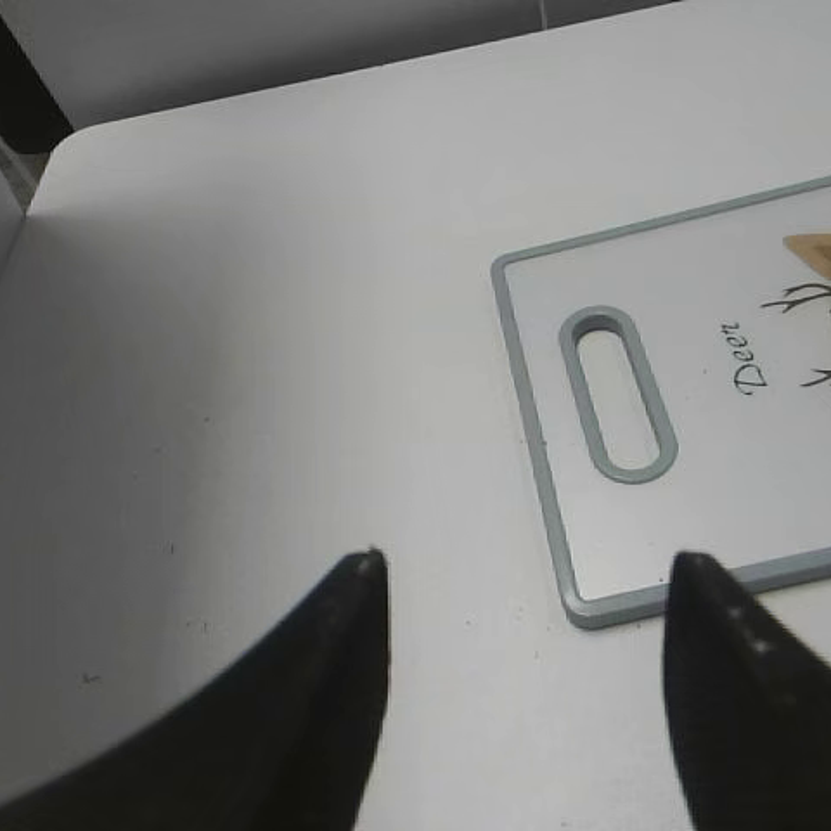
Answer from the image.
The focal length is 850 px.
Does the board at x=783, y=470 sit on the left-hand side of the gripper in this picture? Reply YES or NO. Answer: NO
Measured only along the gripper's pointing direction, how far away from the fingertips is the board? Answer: 23.1 cm
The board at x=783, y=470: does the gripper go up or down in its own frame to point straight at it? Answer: down
